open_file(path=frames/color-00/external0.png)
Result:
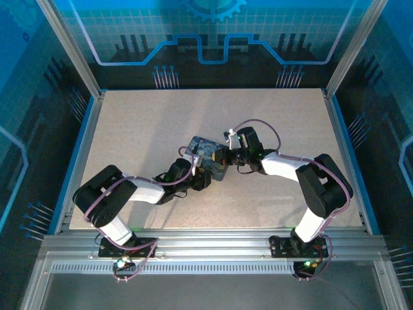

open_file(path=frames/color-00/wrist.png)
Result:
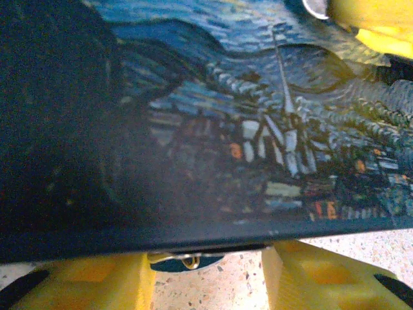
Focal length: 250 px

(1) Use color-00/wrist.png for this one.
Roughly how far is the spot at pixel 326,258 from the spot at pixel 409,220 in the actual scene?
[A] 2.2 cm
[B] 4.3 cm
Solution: A
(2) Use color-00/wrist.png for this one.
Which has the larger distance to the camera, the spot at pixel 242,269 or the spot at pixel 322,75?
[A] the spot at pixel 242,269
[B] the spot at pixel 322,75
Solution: A
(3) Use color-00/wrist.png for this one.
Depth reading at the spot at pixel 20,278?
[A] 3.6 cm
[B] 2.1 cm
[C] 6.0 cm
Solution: C
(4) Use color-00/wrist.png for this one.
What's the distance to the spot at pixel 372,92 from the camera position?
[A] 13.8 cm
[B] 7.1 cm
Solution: B
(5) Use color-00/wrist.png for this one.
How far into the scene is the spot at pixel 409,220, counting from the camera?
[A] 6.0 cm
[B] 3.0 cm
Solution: A
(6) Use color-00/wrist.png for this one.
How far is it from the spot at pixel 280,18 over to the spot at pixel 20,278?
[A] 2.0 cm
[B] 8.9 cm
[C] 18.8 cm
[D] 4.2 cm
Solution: B
